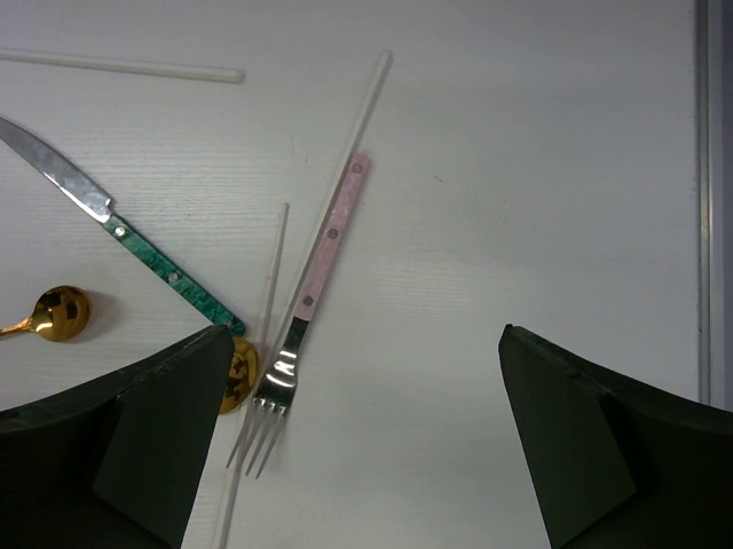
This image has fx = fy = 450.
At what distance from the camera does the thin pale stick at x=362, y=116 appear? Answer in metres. 0.303 m
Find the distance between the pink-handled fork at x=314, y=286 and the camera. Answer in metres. 0.292 m
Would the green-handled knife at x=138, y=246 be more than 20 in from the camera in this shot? nope
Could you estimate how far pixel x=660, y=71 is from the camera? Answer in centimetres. 31.1 cm
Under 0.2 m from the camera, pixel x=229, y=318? nope
